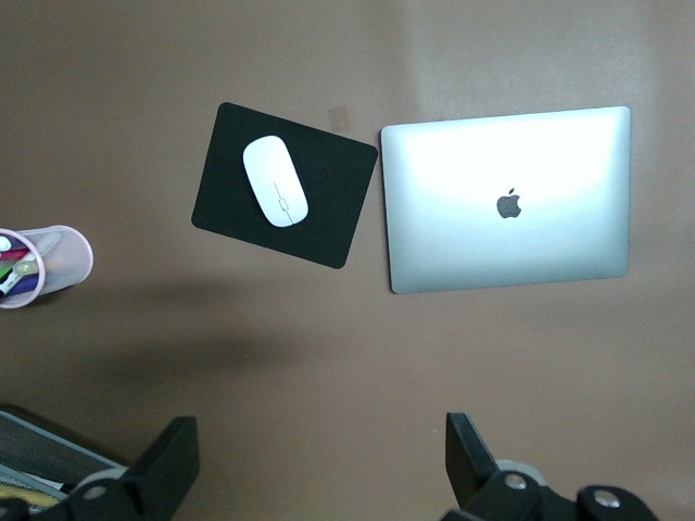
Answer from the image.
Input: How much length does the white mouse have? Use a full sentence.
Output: The real-world length of the white mouse comes to approximately 0.111 m.
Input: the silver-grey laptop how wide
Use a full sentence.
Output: In reality, the silver-grey laptop is 0.208 m wide.
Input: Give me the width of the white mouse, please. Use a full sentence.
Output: The real width of the white mouse is roughly 0.055 m.
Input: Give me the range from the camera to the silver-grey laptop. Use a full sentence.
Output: The depth of the silver-grey laptop is 0.522 m.
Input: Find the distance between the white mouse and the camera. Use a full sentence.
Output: The white mouse is at a depth of 0.508 m.
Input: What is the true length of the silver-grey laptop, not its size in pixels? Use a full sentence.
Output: The span of the silver-grey laptop along its longest direction is 0.301 m.
